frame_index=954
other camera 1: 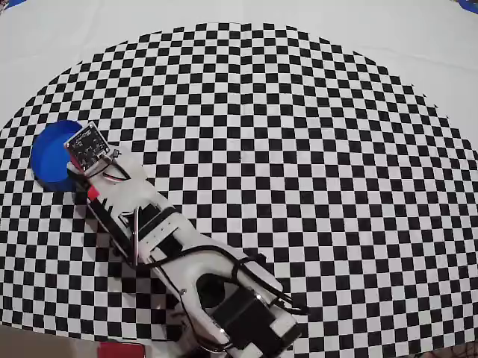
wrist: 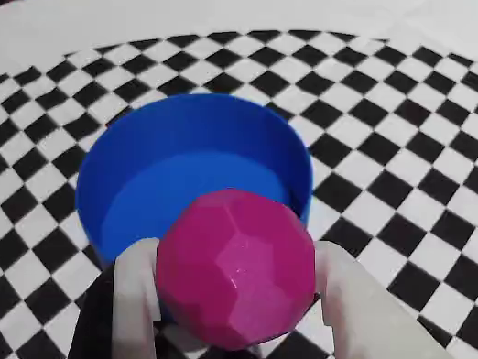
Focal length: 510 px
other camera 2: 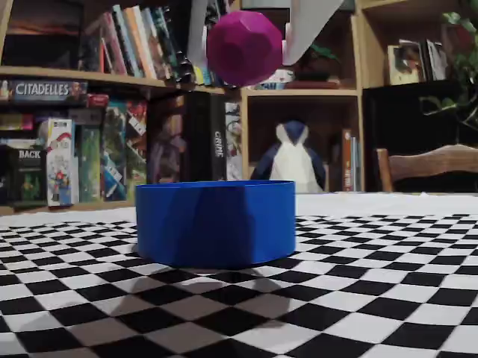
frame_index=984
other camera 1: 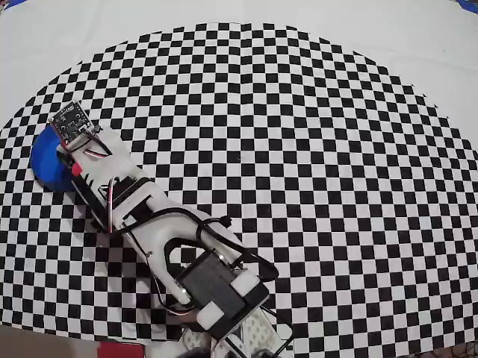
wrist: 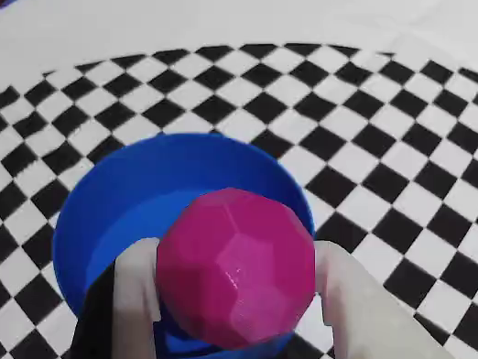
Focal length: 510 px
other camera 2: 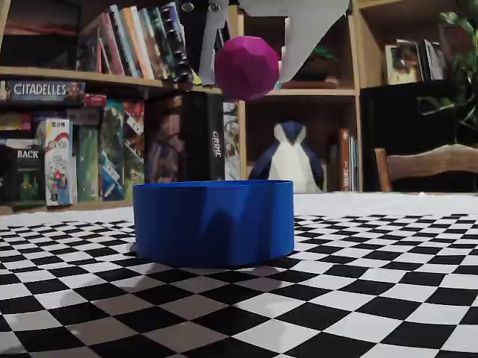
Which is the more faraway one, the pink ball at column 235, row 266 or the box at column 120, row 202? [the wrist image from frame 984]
box
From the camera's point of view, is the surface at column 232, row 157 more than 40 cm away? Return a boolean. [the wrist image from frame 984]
false
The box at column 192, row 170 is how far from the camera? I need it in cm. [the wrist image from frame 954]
26.2
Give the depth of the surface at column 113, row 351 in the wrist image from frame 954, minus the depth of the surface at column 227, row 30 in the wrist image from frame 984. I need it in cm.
-24.8
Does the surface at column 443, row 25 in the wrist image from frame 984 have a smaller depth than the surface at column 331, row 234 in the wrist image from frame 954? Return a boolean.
false
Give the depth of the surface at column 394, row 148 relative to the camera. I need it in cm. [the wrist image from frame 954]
26.8
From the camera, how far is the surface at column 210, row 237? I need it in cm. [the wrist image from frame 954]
11.0
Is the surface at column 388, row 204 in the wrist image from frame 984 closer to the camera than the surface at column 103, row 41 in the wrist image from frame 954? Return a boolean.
true
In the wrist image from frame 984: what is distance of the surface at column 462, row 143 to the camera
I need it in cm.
25.9
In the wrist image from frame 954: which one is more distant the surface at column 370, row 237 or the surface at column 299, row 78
surface at column 299, row 78
